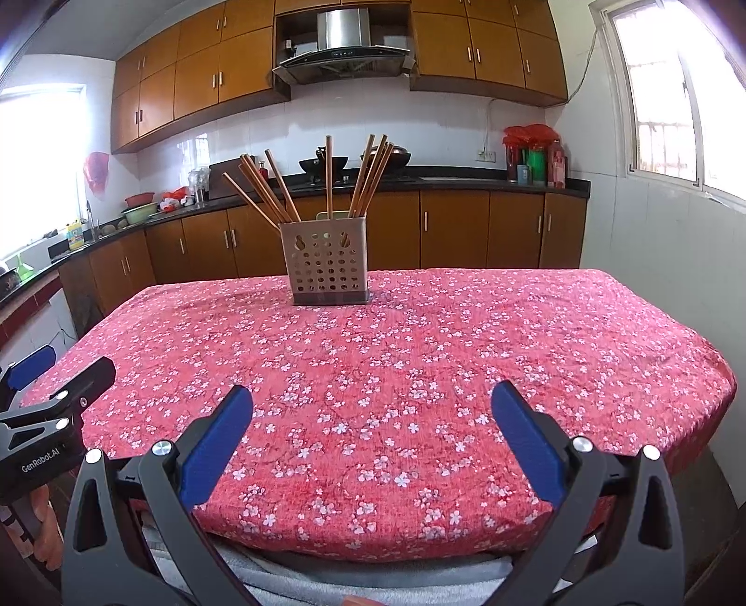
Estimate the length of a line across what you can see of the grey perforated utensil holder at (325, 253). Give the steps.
Real span ≈ 12.9 cm
Edge pixels: (286, 265), (366, 260)
Apparent span = √((366 - 286)² + (265 - 260)²) = 80 px
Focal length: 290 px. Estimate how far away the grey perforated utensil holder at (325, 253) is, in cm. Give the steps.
Distance = focal length · real span / apparent span = 290 · 12.9 / 80 = 46.8 cm
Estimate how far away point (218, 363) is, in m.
0.330
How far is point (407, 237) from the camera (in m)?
1.602
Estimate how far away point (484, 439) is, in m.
0.219
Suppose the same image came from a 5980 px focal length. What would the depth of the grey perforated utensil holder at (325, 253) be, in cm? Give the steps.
Distance = focal length · real span / apparent span = 5980 · 12.9 / 80 = 964.3 cm
